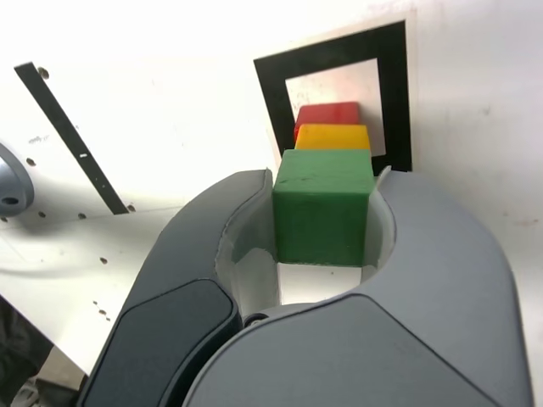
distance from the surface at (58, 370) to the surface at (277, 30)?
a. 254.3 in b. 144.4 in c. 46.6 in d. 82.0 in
d

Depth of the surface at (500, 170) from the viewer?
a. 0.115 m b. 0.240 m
b

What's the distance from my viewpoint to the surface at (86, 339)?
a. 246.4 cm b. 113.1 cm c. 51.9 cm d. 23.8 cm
c

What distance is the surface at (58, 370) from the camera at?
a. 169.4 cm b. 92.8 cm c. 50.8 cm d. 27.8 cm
a

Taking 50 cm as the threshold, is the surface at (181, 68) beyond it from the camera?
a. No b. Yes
a

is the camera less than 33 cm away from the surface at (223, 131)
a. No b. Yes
b

